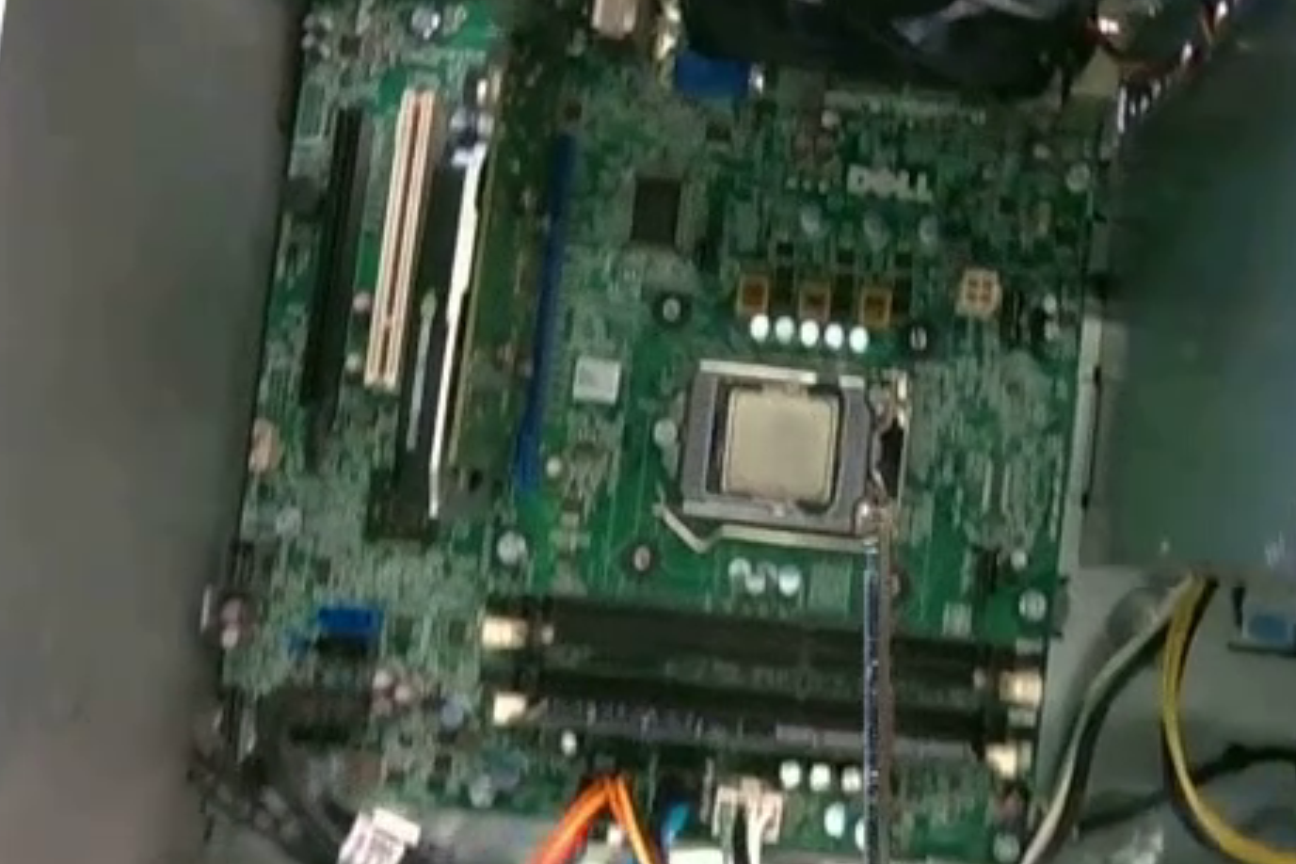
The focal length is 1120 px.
<question>the CPU socket how wide
Report lengths in millimetres.</question>
<answer>The CPU socket is approximately 55 mm in width.</answer>
